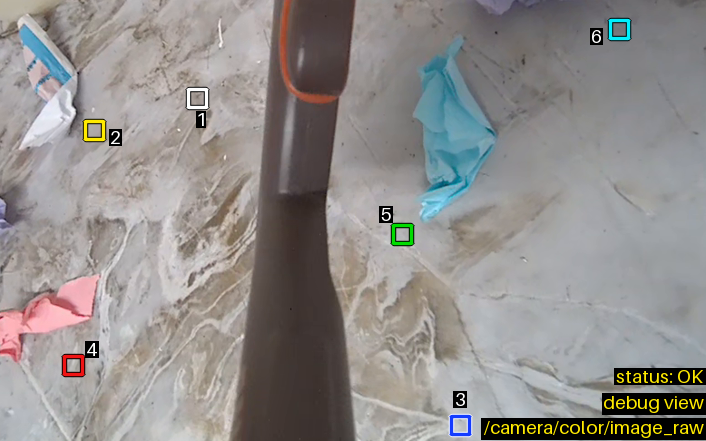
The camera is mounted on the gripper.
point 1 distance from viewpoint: 38.8 centimeters
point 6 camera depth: 31.4 centimeters
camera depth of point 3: 32.6 centimeters
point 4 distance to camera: 40.7 centimeters
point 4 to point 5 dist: 24.3 centimeters
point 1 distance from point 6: 24.5 centimeters
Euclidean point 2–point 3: 29.7 centimeters
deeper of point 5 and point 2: point 2
